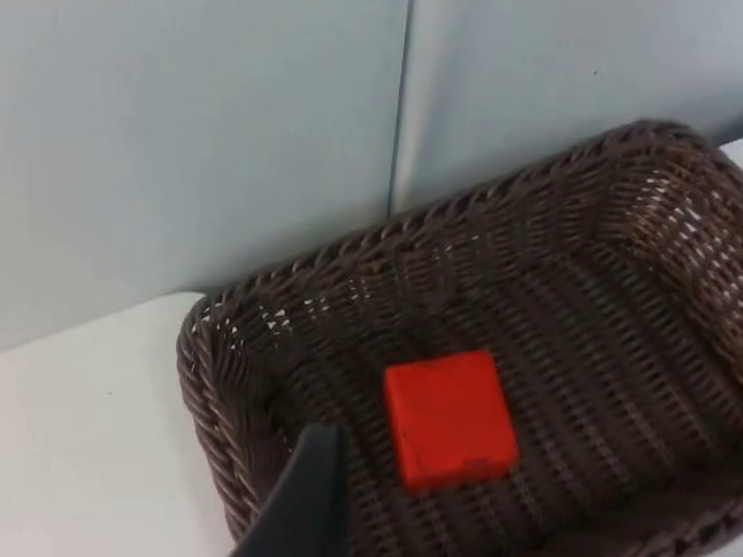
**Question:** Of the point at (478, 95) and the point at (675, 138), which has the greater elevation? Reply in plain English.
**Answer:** The point at (478, 95) is higher.

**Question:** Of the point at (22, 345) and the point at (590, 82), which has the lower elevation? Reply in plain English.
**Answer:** The point at (22, 345) is lower.

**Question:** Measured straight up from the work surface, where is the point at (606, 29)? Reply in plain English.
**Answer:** Its height is 0.106 meters.

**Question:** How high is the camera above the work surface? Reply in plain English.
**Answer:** It's 0.419 meters up.

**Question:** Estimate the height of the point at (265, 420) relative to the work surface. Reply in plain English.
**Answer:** Its height is 0.021 meters.

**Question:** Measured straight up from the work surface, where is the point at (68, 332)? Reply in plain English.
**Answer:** It's 0.000 meters up.

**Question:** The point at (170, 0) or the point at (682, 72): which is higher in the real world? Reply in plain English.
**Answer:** The point at (170, 0) is higher.

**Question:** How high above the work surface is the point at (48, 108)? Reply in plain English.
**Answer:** It's 0.174 meters up.

